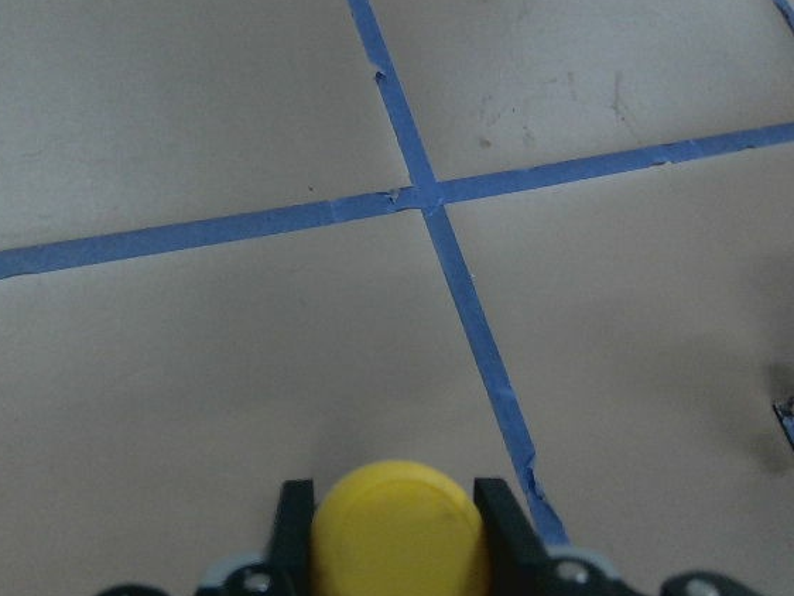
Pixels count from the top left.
Question: How far does the camera sit from the yellow button? Give it in cm. Say it as you would aloud.
Answer: Fourteen centimetres.

